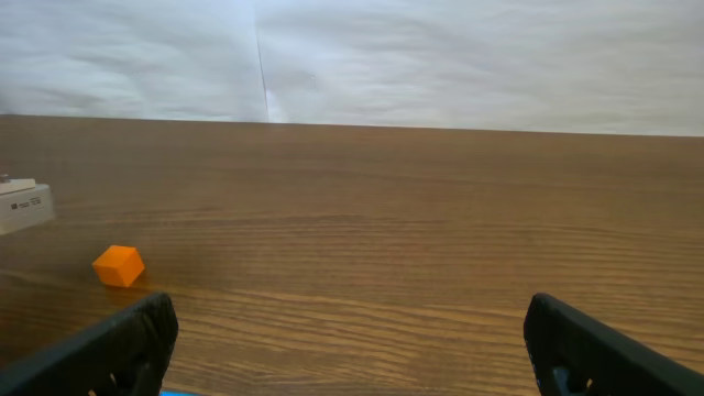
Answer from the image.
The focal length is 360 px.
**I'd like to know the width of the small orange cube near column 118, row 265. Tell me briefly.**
Somewhere near 4.1 cm.

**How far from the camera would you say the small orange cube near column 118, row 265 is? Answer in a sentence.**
Its depth is about 32.2 cm.

